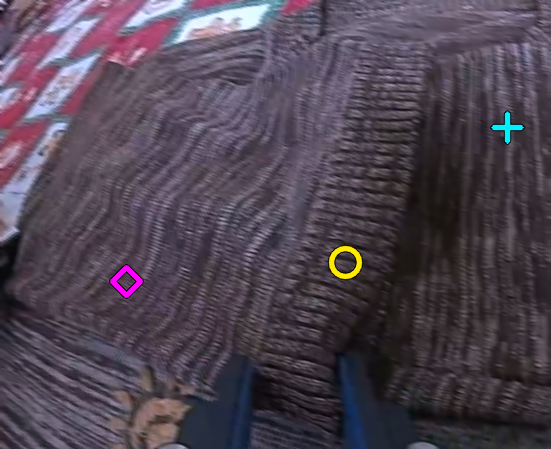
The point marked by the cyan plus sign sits 13.5 centimetres from the camera.
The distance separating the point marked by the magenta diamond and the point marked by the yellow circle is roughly 9.2 centimetres.
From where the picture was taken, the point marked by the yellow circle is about 12.6 centimetres away.
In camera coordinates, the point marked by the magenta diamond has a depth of 17.1 centimetres.
